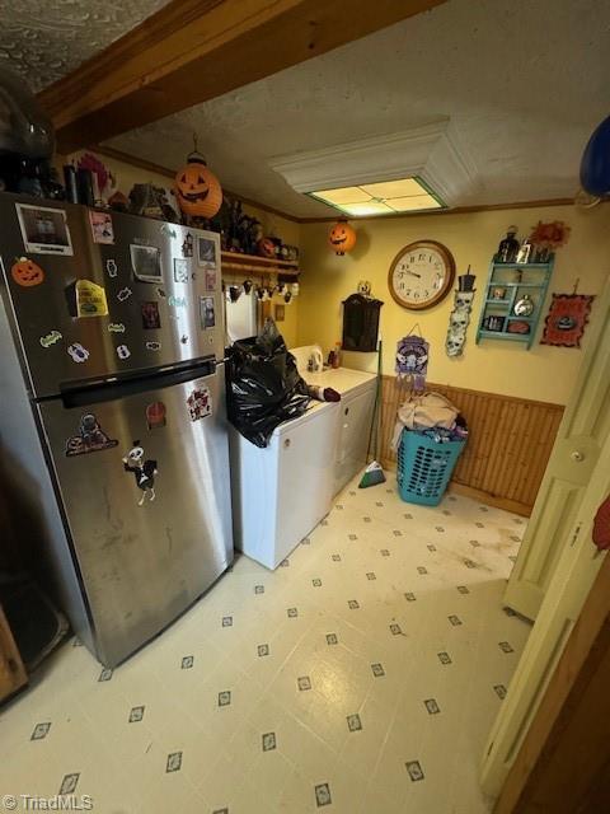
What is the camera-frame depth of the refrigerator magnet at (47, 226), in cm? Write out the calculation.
Edge pixels: (20, 229), (69, 229)
True size across the line of sight ~ 13.0 cm
Apparent size = 69 - 20 = 49 px
Focal length ~ 330 px
Distance from the camera = focal length * true size / apparent size = 330 * 13.0 / 49 = 87.6 cm
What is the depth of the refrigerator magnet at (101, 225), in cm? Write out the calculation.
Edge pixels: (99, 211), (104, 244)
True size across the line of sight ~ 10.0 cm
Apparent size = sqrt((104 - 99)**2 + (244 - 211)**2) = 33 px
Distance from the camera = focal length * true size / apparent size = 330 * 10.0 / 33 = 100.0 cm
